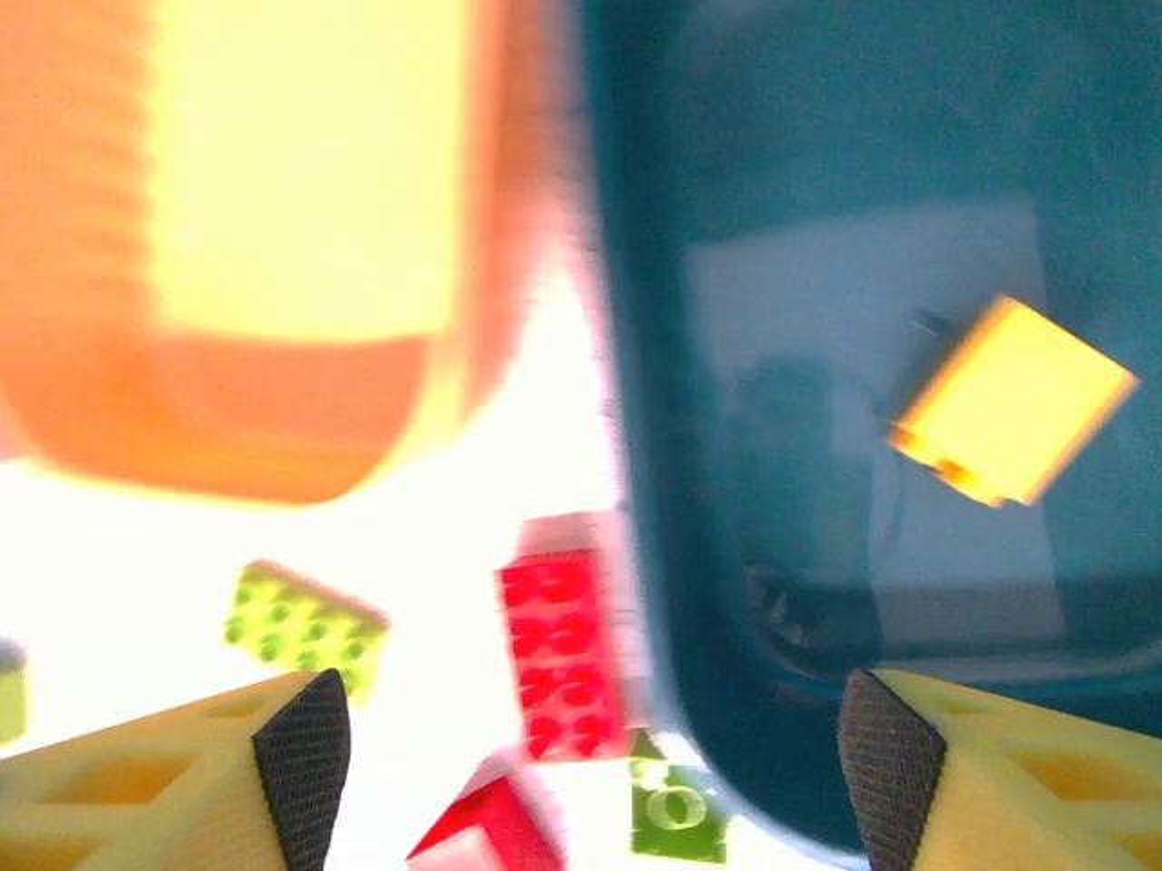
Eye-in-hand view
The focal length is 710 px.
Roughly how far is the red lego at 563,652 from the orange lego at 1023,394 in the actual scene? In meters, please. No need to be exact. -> I'd say 0.14 meters.
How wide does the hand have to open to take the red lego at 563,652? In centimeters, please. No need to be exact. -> About 3 centimeters.
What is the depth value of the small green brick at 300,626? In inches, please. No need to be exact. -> Estimated at 10 inches.
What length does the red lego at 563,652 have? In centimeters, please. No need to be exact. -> 6 centimeters.
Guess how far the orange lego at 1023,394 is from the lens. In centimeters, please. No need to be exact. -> The camera is 17 centimeters from the orange lego at 1023,394.
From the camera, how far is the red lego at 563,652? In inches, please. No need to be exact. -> Roughly 9 inches.
